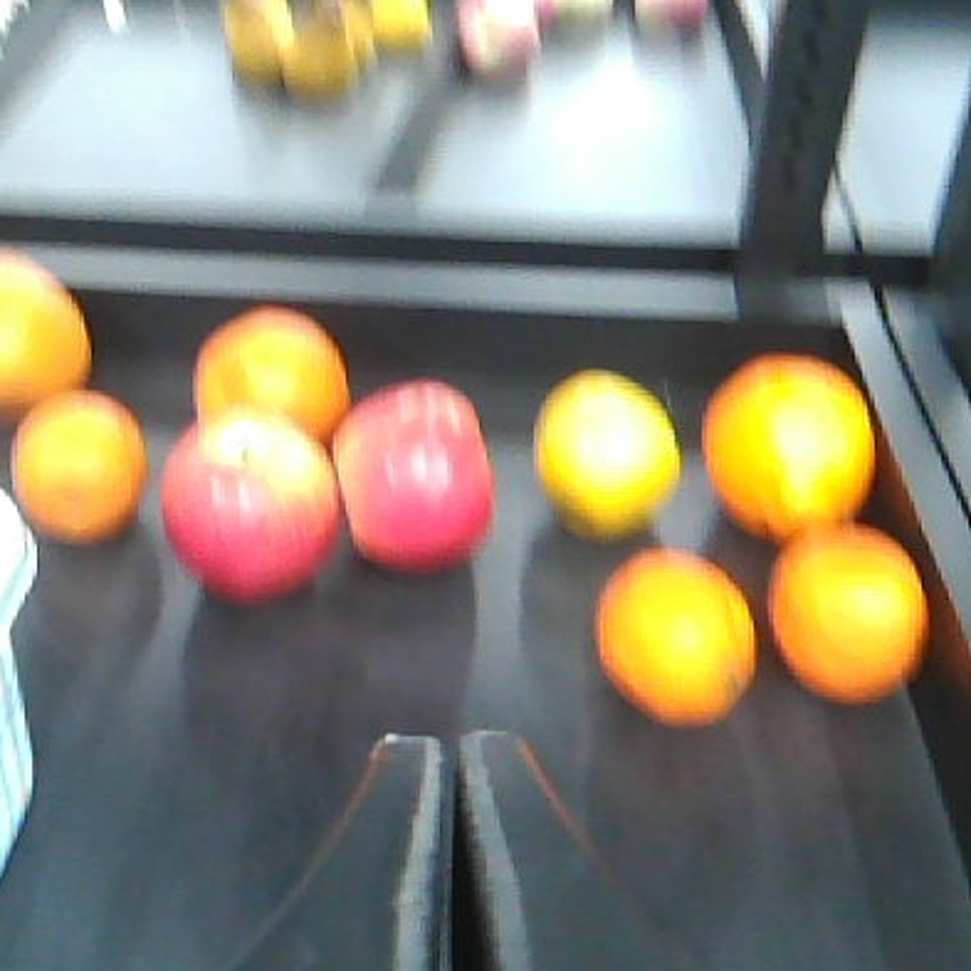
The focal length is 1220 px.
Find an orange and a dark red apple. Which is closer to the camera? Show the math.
Orange: pixel (675, 628), depth: about 56.5 cm
Dark red apple: pixel (416, 480), depth: about 62.6 cm
Comparison: 56.5 < 62.6
Closer to the camera: orange
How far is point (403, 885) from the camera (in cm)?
8.8
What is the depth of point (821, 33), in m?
0.709
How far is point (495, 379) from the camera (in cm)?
83.1
